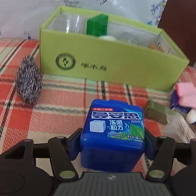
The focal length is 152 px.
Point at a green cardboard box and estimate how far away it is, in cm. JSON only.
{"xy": [114, 63], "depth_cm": 26.0}
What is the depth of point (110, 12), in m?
0.340
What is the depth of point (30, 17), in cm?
31.1
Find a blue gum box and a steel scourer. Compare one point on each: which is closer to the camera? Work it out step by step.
Blue gum box: at (114, 135), depth: about 12.1 cm
Steel scourer: at (29, 81), depth: about 19.5 cm
Compare the depths: 12.1 < 19.5
Answer: blue gum box
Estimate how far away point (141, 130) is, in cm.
12.6
